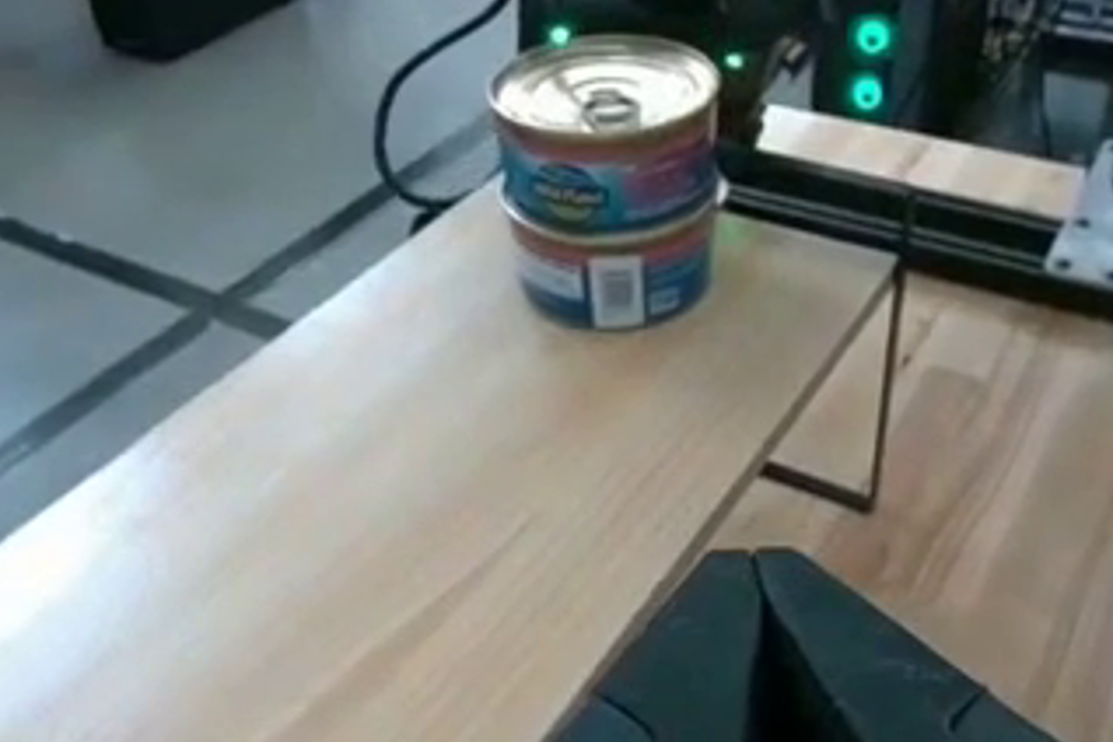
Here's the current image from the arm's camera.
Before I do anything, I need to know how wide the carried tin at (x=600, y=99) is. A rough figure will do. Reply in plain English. My estimate is 8 cm.
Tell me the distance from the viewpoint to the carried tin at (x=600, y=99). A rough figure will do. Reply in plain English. Roughly 42 cm from the viewpoint.
